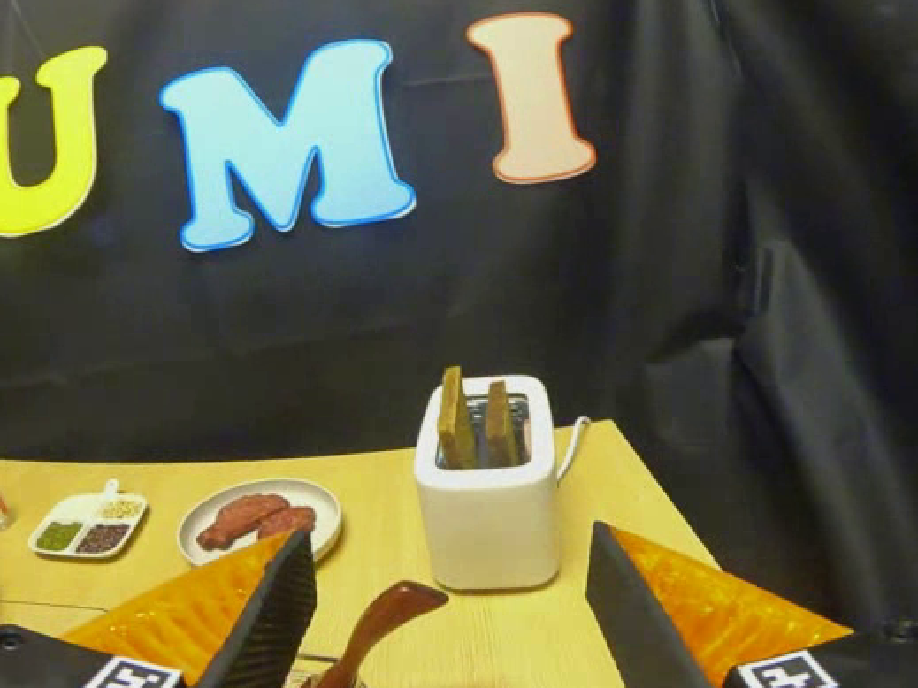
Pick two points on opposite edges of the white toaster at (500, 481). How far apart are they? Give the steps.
Actual size ≈ 11.4 cm
Endpoints: (418, 486), (556, 479)
Size in pixels = √((556 - 418)² + (486 - 479)²) = 138 px
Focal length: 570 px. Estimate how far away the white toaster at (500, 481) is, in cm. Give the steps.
Depth = focal length · actual size / size in pixels = 570 · 11.4 / 138 = 47.1 cm
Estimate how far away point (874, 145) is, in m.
0.569
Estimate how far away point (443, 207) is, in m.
0.850
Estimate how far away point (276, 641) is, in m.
0.100
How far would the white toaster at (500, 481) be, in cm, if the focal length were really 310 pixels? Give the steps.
Depth = focal length · actual size / size in pixels = 310 · 11.4 / 138 = 25.6 cm
